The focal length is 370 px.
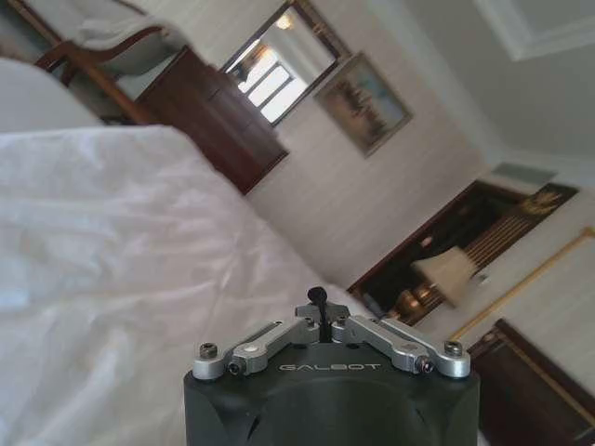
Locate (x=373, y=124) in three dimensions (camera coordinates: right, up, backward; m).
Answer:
(0.718, 0.996, -3.535)

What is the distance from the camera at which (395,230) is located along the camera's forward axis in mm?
3868

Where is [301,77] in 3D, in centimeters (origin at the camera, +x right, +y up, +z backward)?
(2.7, 137.4, -333.8)

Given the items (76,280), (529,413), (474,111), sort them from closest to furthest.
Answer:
1. (76,280)
2. (529,413)
3. (474,111)

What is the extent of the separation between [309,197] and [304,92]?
0.994 m

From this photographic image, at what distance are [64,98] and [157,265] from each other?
105.6 centimetres

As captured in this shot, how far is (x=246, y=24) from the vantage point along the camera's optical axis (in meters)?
3.184

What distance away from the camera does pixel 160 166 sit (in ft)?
3.617

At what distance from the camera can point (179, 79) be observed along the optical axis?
288.6 centimetres

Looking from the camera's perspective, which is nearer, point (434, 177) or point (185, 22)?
point (185, 22)

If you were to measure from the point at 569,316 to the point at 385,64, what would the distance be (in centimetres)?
252.9

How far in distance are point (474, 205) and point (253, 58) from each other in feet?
8.409

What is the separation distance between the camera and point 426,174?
12.215ft

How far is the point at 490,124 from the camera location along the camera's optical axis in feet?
11.657

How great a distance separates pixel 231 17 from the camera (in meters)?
3.157

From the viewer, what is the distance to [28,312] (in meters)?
0.405

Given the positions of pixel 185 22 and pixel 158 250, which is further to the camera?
pixel 185 22

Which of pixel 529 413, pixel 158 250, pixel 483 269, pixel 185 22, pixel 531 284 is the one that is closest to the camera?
pixel 158 250

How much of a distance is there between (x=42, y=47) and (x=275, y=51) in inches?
71.46

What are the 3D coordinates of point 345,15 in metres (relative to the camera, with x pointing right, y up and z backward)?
(0.414, 1.892, -3.235)

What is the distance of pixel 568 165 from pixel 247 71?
2.790 meters

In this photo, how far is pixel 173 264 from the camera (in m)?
0.740

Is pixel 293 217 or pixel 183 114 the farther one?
pixel 293 217
